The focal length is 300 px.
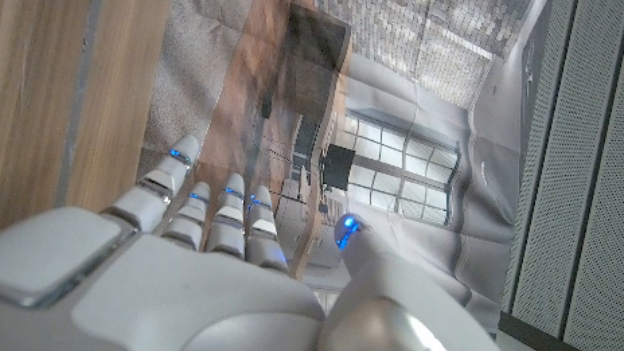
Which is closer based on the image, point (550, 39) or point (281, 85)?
point (281, 85)

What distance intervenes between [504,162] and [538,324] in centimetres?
98.2

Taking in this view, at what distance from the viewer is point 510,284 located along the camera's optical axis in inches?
57.87

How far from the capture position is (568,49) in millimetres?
1409

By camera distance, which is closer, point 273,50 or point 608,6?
point 273,50

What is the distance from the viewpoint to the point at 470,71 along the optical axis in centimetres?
70.1

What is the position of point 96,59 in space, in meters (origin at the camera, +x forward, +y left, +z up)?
(0.214, 0.166, 0.082)

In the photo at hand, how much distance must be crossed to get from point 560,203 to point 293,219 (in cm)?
133.0

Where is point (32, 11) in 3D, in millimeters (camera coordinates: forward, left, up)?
(133, 136, 74)

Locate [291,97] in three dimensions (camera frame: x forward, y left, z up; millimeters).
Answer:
(541, 41, 131)

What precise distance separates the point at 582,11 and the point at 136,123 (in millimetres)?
1782

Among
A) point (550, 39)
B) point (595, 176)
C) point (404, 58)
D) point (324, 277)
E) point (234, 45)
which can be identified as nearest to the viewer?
point (234, 45)

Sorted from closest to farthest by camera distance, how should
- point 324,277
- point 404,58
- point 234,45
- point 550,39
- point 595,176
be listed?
1. point 234,45
2. point 324,277
3. point 404,58
4. point 595,176
5. point 550,39

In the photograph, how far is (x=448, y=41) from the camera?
0.676 meters

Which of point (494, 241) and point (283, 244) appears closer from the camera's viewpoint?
point (283, 244)

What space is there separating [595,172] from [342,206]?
4.031 feet

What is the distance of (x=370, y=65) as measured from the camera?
0.591m

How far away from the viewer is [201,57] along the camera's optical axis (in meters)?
0.477

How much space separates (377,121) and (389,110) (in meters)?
0.031

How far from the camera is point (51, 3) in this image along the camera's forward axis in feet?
0.481

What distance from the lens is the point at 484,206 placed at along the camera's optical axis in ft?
2.358

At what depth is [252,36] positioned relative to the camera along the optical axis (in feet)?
1.680

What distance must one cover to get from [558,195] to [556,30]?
2.265 ft
